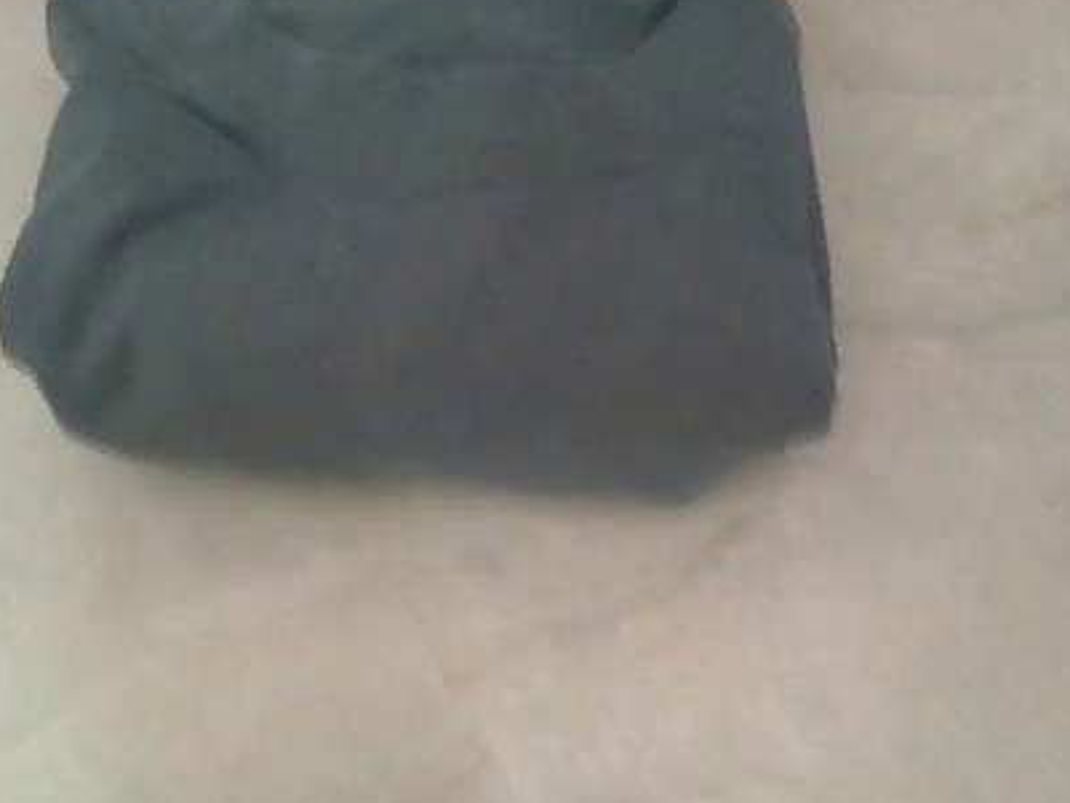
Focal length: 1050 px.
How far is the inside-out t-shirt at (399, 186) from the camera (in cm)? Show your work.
True span ≈ 19.6 cm
Edge pixels: (38, 186), (817, 186)
Apparent span = 817 - 38 = 779 px
Depth = focal length * true span / apparent span = 1050 * 19.6 / 779 = 26.4 cm
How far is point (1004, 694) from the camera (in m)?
0.274
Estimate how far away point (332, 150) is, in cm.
26.2
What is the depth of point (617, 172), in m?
0.265
